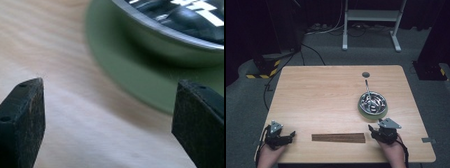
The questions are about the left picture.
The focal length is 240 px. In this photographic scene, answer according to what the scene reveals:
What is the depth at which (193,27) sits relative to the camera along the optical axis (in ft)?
0.611

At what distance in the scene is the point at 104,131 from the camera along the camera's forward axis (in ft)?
0.453

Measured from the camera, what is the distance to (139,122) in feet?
0.476

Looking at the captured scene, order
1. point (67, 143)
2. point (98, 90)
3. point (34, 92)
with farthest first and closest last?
1. point (98, 90)
2. point (67, 143)
3. point (34, 92)

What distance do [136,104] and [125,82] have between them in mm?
16

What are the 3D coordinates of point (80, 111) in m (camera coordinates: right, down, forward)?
(-0.019, 0.016, 0.143)

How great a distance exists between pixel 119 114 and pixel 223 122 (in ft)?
0.258

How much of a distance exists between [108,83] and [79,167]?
5.8 centimetres

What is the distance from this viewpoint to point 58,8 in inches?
7.74

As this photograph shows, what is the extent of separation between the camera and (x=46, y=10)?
0.193 meters

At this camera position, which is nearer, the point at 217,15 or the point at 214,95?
the point at 214,95

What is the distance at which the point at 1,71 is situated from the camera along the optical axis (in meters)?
0.151

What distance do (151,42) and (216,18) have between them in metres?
0.074

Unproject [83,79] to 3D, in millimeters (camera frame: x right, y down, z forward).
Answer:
(-19, -3, 157)

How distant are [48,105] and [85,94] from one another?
0.94 inches

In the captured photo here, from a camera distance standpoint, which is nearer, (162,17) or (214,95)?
(214,95)

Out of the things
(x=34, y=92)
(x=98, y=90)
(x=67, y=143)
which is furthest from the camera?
(x=98, y=90)

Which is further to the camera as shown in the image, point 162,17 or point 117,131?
point 162,17

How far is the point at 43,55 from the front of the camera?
16.4cm

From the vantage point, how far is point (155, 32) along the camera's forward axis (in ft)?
0.407

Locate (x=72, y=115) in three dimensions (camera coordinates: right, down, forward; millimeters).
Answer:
(-23, 19, 140)

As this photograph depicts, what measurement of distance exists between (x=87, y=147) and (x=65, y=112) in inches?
0.97

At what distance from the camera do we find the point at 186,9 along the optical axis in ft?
0.646
